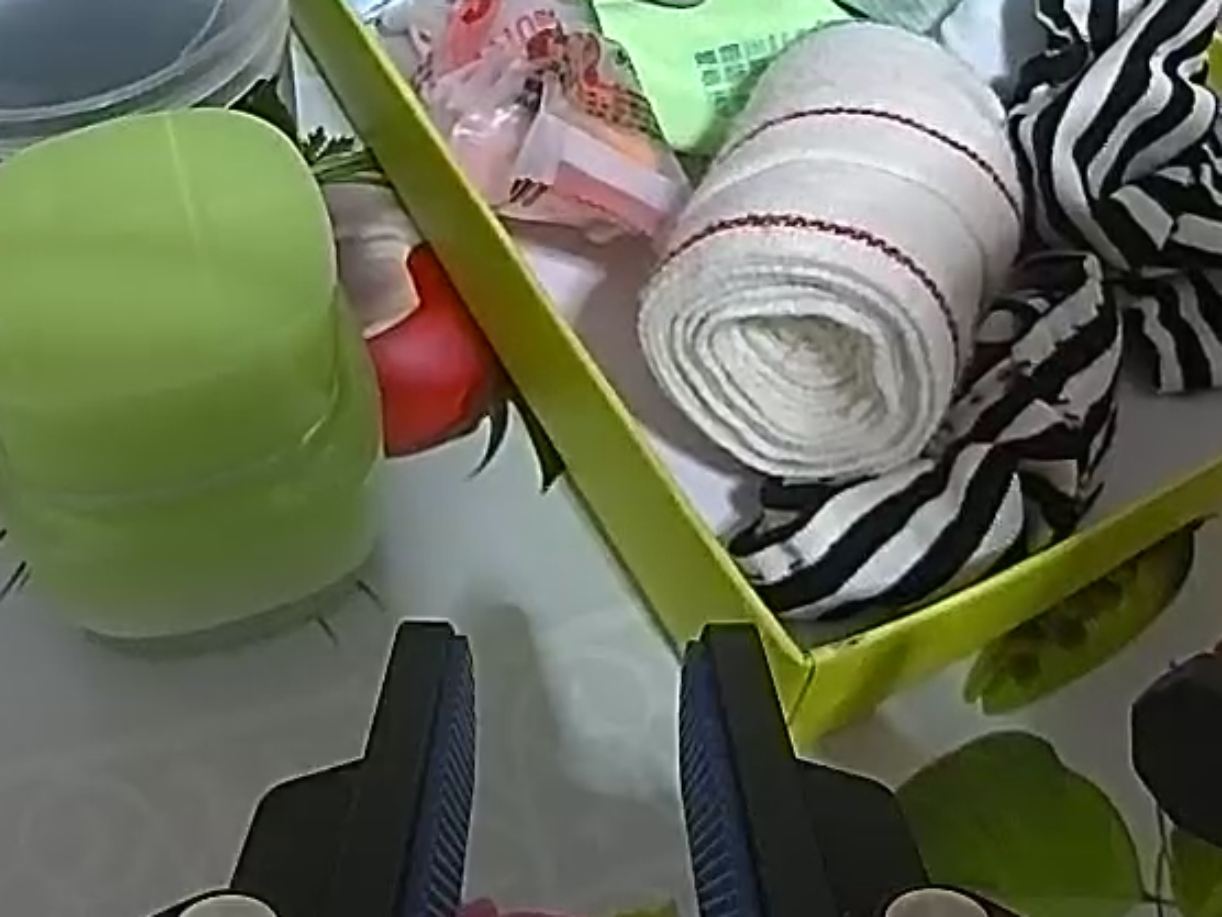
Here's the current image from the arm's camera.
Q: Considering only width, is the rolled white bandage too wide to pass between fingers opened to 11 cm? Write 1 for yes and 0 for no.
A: 0
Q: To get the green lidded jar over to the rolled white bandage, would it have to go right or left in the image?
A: right
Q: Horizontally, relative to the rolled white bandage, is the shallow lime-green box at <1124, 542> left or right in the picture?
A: right
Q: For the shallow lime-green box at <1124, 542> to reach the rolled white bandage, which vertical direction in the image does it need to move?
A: up
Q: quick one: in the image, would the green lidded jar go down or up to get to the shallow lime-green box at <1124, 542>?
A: down
